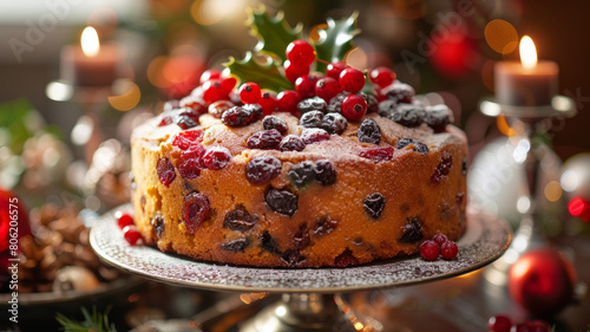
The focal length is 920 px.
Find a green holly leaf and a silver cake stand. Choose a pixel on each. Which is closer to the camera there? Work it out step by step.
Green holly leaf: at (259, 72), depth ≈ 62.3 cm
Silver cake stand: at (302, 284), depth ≈ 53.1 cm
Depths: 53.1 < 62.3
Closer to the camera: silver cake stand
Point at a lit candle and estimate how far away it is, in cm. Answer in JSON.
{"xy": [525, 78], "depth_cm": 69.5}
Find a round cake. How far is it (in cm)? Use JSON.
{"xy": [299, 171], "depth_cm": 54.7}
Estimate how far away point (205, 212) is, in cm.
56.7
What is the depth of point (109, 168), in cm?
80.9
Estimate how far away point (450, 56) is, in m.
0.908
